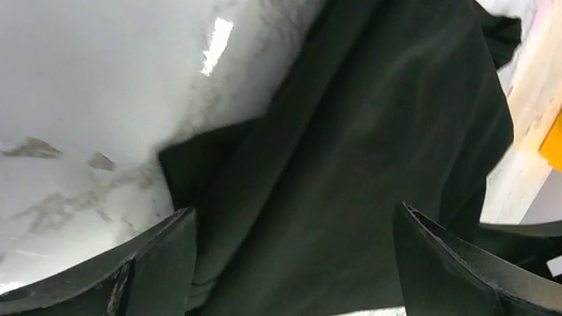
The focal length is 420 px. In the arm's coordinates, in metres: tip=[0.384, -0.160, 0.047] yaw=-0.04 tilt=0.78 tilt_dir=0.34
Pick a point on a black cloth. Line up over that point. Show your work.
Black cloth: pixel (388, 113)
Spot straight below the gripper: (266, 195)
Error right in the picture ~ 0.063 m
Error up in the picture ~ 0.015 m
Picture right, in the arm's axes = (cos(yaw), sin(yaw)) = (cos(-0.04), sin(-0.04)) = (0.999, -0.040)
Picture up, in the arm's axes = (-sin(yaw), cos(yaw)) = (0.040, 0.999)
Move = error right * picture right + error up * picture up = 0.063 * (0.999, -0.040) + 0.015 * (0.040, 0.999) = (0.064, 0.012) m
New position = tip + move = (0.384, -0.160) + (0.064, 0.012) = (0.448, -0.148) m
Distance to move = sqrt(0.064**2 + 0.012**2) = 0.065 m
Lined up to begin with (within 0.02 m)? 0.065 >= 0.02, so no
